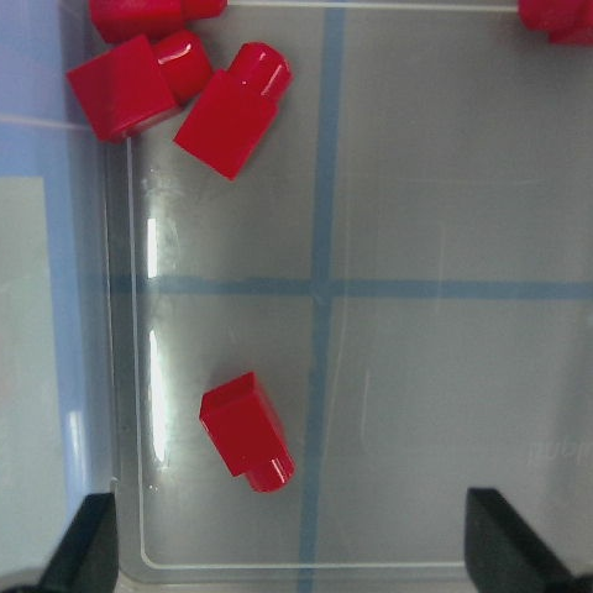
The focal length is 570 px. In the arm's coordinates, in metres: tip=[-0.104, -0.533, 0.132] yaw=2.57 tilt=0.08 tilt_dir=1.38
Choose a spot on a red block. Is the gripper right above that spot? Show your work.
Red block: pixel (237, 416)
Going straight down, the gripper lands at: (259, 351)
Gap right in the image ~ -0.013 m
Gap up in the image ~ -0.023 m
Image right, in the arm's axes = (cos(yaw), sin(yaw)) = (cos(2.57), sin(2.57)) = (-0.841, 0.541)
Image up, in the arm's axes = (-sin(yaw), cos(yaw)) = (-0.541, -0.841)
Move = gap right * image right + gap up * image up = -0.013 * (-0.841, 0.541) + (-0.023) * (-0.541, -0.841) = (0.023, 0.012) m
Goal = tip + move = (-0.104, -0.533) + (0.023, 0.012) = (-0.081, -0.521) m
Distance to move = sqrt(0.023**2 + 0.012**2) = 0.026 m
Lined up (within 0.02 m)? 0.026 >= 0.02, so no
